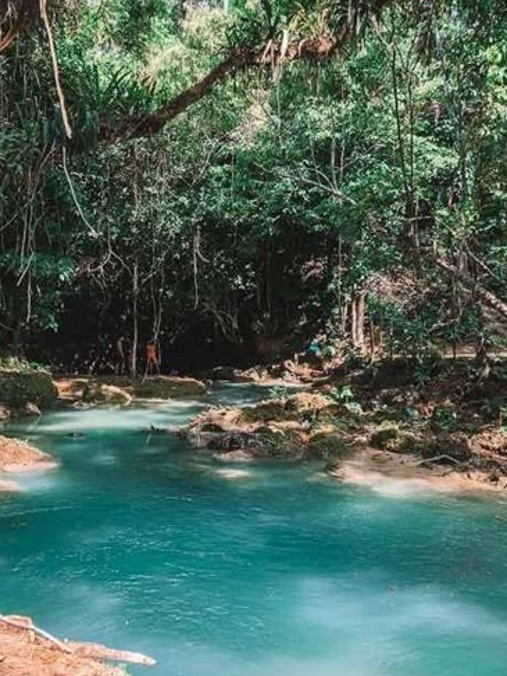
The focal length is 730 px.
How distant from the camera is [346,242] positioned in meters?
13.8

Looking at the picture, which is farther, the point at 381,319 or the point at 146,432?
the point at 381,319

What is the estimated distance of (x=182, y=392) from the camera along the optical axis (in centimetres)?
1321

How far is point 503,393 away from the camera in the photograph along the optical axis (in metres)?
9.66

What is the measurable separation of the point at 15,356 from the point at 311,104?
7.11 m

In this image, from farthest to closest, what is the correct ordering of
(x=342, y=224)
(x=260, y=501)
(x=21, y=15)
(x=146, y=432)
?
(x=342, y=224)
(x=146, y=432)
(x=260, y=501)
(x=21, y=15)

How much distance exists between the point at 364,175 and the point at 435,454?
590cm

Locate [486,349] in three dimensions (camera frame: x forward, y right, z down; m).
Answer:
(10.08, 3.24, 0.16)

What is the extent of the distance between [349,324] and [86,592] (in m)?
11.4

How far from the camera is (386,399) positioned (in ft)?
36.0

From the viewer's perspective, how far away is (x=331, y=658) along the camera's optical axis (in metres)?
3.64

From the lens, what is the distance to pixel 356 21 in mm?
6243

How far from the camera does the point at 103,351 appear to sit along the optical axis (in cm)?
1803

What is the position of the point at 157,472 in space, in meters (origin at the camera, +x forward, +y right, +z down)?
(7.61, -1.00, 1.40)

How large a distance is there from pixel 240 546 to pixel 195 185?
1071 cm

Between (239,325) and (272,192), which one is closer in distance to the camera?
(272,192)

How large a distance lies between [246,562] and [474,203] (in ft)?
20.1

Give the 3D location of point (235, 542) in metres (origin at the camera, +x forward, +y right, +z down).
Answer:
(5.40, -0.13, 1.51)

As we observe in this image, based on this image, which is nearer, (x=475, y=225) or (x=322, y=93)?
(x=475, y=225)

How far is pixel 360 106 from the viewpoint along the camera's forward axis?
12224 millimetres

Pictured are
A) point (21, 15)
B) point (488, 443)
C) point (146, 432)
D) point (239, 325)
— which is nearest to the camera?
point (21, 15)

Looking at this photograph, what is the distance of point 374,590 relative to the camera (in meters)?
4.47

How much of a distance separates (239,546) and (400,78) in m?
7.59
